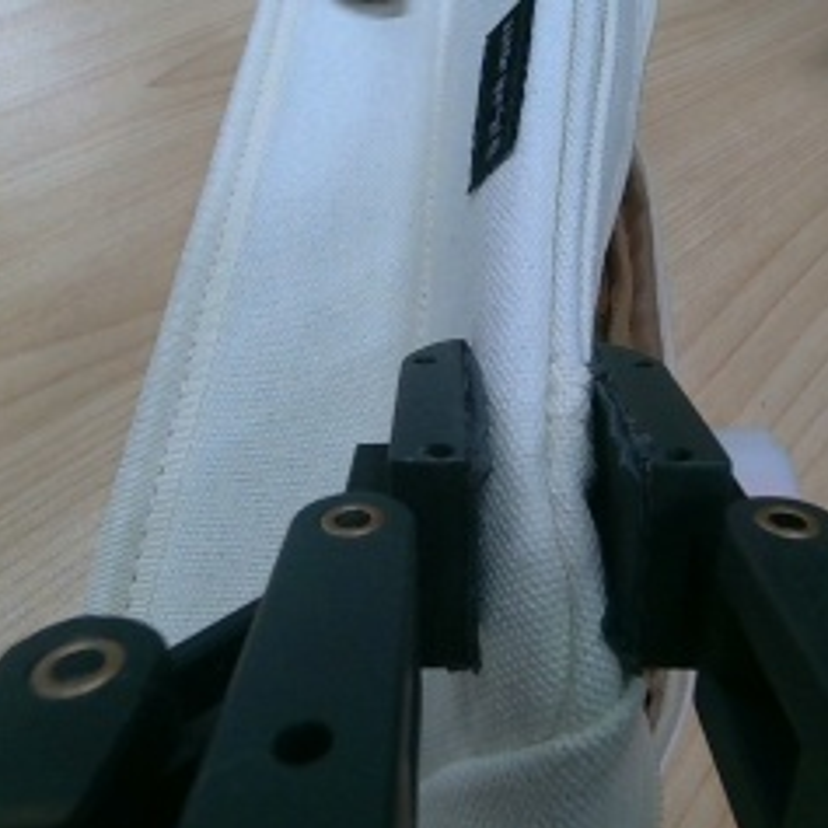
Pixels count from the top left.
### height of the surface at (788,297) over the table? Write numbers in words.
zero centimetres

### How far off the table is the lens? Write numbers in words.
sixteen centimetres

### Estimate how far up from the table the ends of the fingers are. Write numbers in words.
six centimetres

